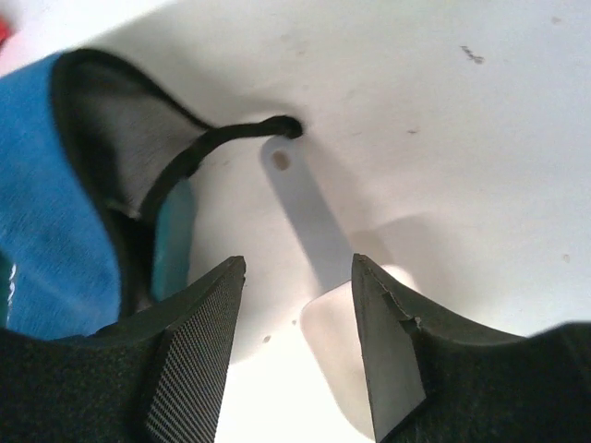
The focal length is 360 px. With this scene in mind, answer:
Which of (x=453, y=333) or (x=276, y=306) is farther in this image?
(x=276, y=306)

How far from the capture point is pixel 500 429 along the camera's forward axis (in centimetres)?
4.8

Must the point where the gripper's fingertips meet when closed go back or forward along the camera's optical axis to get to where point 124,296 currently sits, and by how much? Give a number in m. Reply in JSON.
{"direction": "forward", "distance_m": 0.023}

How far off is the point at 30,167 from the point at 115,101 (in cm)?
5.2

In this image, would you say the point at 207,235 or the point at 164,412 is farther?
the point at 207,235

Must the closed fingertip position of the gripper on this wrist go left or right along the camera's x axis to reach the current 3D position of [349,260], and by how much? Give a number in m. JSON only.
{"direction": "right", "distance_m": 0.039}

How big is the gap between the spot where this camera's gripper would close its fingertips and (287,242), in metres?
0.09

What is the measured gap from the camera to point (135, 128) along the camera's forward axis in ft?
0.59

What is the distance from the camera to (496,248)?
222 millimetres

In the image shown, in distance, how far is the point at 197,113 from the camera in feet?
0.82

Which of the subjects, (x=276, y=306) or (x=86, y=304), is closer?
(x=86, y=304)

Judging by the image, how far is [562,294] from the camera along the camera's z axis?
0.711 ft

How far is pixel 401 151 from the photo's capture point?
0.751 feet

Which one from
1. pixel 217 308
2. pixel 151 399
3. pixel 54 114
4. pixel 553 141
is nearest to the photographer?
pixel 151 399

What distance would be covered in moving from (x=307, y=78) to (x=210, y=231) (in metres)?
0.12

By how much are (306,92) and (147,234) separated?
5.29 inches

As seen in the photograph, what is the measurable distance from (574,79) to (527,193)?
7.1 cm

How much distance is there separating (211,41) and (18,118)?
12.8cm

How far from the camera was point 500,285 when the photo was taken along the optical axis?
0.729 feet

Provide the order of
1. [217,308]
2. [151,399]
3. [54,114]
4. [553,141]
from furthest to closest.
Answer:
1. [553,141]
2. [54,114]
3. [217,308]
4. [151,399]

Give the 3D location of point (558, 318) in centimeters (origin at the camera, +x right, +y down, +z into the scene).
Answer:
(15.8, 5.8, 21.7)

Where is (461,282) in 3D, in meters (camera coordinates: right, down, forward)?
(0.102, 0.037, 0.225)

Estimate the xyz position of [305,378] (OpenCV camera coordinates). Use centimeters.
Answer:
(0.5, 10.4, 24.2)

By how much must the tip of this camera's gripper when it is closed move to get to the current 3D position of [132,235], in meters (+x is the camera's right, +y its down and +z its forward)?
(-0.075, -0.012, 0.028)

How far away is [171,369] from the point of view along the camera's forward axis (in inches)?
2.75

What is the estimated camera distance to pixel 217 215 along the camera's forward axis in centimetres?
24.9

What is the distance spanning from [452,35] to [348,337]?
201 mm
